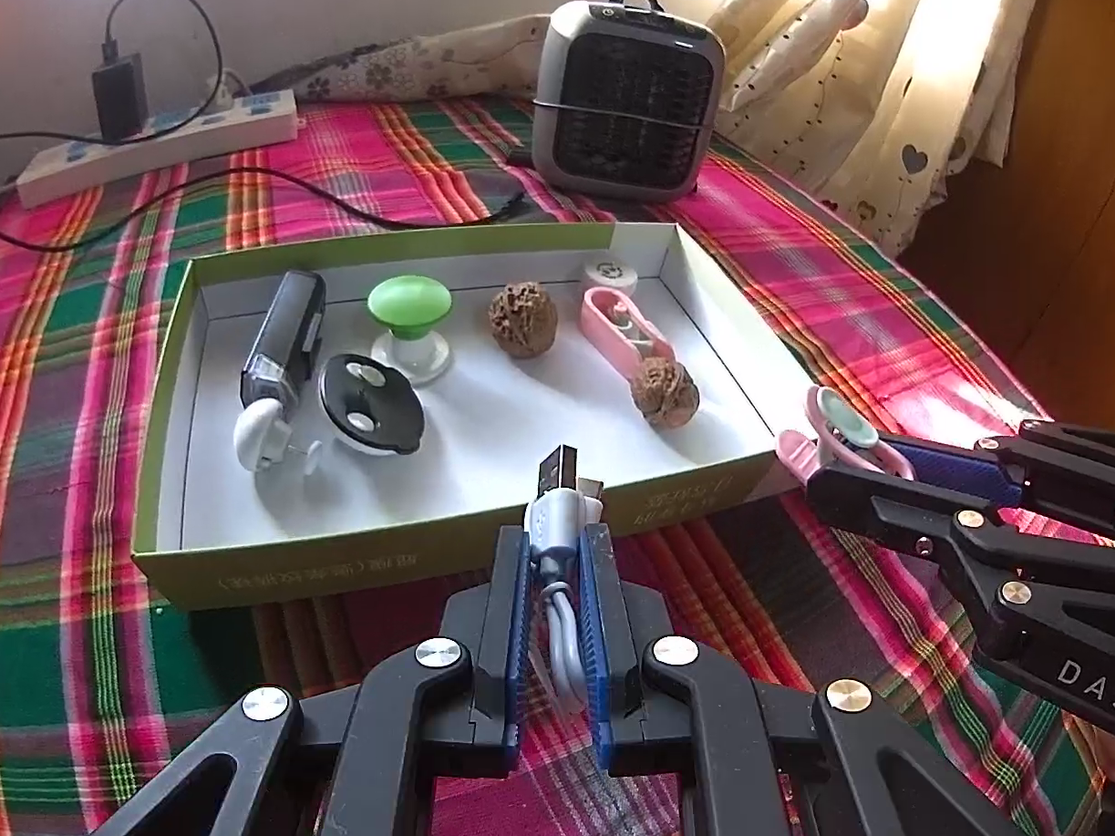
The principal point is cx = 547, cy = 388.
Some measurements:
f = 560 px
so where's the green knob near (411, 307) relative to the camera? x, y, z please, in centimetres, axes x right, y down, z forward.

(-5.2, -3.4, 20.5)

Write the position of the white power strip relative to the camera as x, y, z, in centimetres, using the axes x right, y down, z forward.

(-22.9, -21.4, 35.4)

Using the camera axes x right, y down, z forward, what are the x, y, z coordinates of the walnut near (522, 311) in centimetres?

(-1.1, -3.5, 22.6)

